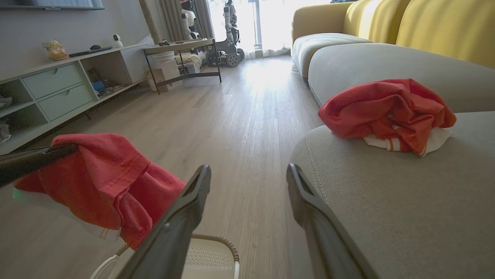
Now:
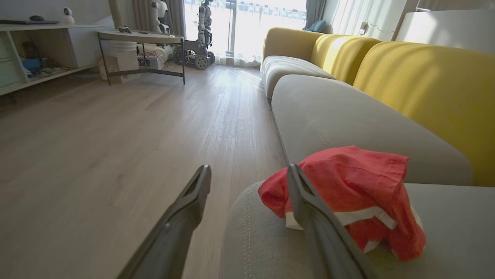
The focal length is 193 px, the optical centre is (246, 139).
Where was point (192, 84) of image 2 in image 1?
[227, 80]
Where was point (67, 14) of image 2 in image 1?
[116, 39]
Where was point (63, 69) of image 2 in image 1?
[121, 86]
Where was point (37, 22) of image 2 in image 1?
[97, 50]
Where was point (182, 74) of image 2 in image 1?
[218, 73]
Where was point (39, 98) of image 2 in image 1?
[107, 113]
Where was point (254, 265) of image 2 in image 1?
[322, 176]
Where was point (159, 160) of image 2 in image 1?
[213, 144]
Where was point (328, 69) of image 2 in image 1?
[365, 35]
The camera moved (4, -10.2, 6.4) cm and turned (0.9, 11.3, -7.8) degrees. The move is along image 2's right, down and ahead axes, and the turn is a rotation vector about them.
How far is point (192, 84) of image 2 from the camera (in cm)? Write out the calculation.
In image 1: (227, 80)
Lens distortion: small
With the camera's turn undone = (227, 80) rotated by (-0.9, -11.3, 7.8) degrees = (196, 77)
Disparity in y = 77 - 84 = -7 px, too small to triangulate
Estimated depth: about 228.1 cm
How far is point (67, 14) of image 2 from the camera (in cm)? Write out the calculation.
In image 1: (116, 39)
Lens distortion: too large to triangulate
Estimated depth: about 179.6 cm
